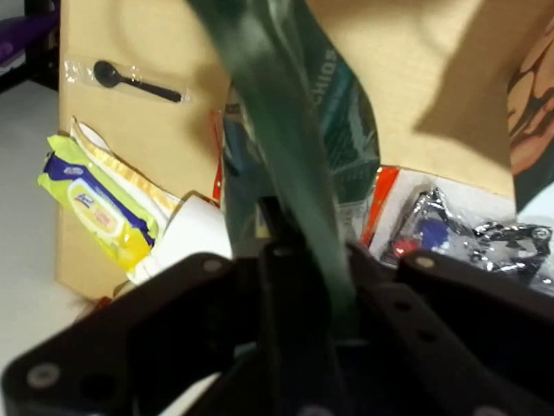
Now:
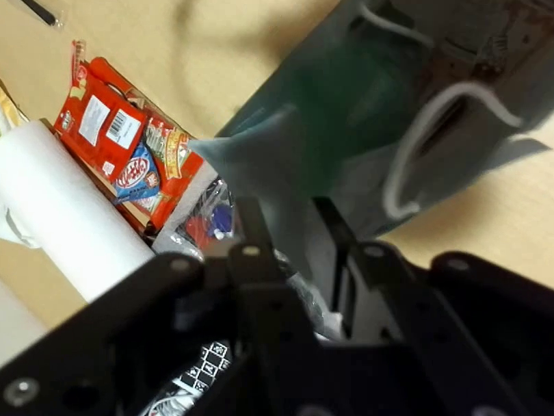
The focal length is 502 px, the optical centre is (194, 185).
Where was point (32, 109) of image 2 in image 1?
[176, 185]
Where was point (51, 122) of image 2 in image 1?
[204, 192]
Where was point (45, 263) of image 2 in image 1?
hidden
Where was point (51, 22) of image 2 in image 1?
[177, 99]
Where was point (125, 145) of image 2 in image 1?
hidden
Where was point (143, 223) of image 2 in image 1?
hidden
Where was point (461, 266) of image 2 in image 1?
on the gripper
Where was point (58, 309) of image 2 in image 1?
hidden
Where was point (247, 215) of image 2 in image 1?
on the gripper
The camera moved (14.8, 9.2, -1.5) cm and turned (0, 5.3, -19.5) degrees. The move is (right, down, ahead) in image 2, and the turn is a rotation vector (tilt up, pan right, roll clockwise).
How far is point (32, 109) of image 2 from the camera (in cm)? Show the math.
Same point in image 1: (176, 185)
Lens distortion: small
Corrected for the turn = (176, 185) rotated by (0, -5.3, 19.5) degrees = (131, 171)
Shift in x = 131 − 32 = 99 px
Pixels from centre = 131 − 194 = -63 px
Depth = (focal length × move right − pixels from centre × move ahead) ÷ shift = (502 × 14.8 − (-63) × (-1.5)) ÷ 99 = (7429.6 − 94.5) ÷ 99 = 7335.1 ÷ 99 = 74.1 cm
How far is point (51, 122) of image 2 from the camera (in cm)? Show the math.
Same point in image 1: (204, 192)
Lens distortion: small
Corrected for the turn = (204, 192) rotated by (0, -5.3, 19.5) degrees = (155, 187)
Shift in x = 155 − 51 = 104 px
Pixels from centre = 155 − 194 = -39 px
Depth = (focal length × move right − pixels from centre × move ahead) ÷ shift = (502 × 14.8 − (-39) × (-1.5)) ÷ 104 = (7429.6 − 58.5) ÷ 104 = 7371.1 ÷ 104 = 70.9 cm
